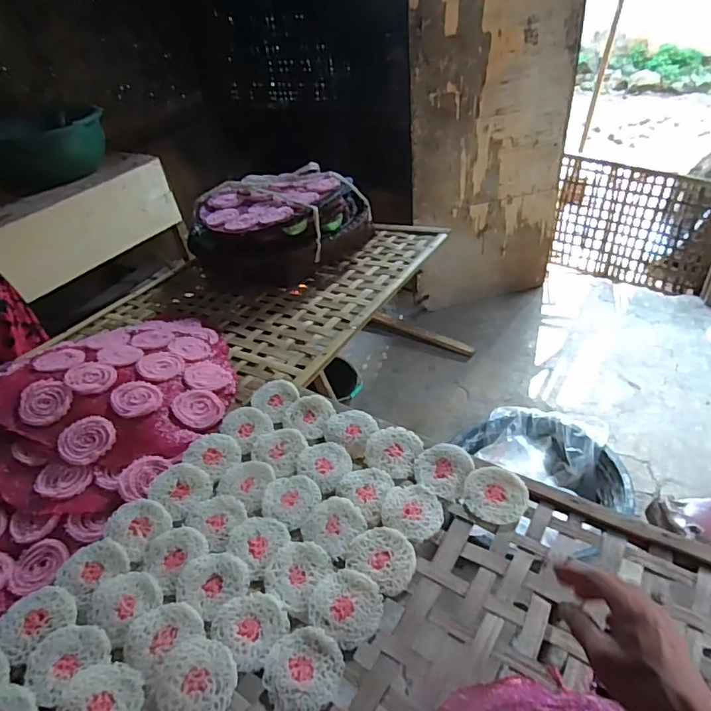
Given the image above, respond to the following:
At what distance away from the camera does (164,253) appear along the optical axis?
215.0 centimetres

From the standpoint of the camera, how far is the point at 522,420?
158.5cm

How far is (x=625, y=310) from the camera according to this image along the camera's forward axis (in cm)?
226.9

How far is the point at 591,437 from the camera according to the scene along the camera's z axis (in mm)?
1510

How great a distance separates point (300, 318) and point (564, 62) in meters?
1.610

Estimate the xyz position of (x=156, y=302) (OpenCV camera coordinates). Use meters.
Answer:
(-0.459, -0.122, 1.167)

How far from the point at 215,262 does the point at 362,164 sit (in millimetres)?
1690

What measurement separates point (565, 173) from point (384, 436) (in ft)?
6.896

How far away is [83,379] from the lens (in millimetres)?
786

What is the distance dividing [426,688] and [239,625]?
0.201m

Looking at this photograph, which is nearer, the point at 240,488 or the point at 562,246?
the point at 240,488

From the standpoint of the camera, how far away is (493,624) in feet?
1.740

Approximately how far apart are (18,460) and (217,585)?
14.42 inches

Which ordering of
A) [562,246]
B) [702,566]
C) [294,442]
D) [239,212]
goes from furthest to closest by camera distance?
[562,246] → [239,212] → [294,442] → [702,566]

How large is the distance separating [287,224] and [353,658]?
80.8 centimetres

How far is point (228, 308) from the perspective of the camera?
42.02 inches

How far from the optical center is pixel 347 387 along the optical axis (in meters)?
1.755

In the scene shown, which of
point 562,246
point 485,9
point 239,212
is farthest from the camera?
point 562,246

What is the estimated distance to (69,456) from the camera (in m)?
0.708

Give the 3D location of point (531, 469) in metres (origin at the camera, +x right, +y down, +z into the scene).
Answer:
(0.539, 0.350, 1.546)

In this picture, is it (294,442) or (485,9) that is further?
(485,9)

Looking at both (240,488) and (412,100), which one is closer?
(240,488)

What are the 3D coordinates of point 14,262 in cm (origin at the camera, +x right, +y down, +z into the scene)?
(-96.6, -26.2, 143.1)
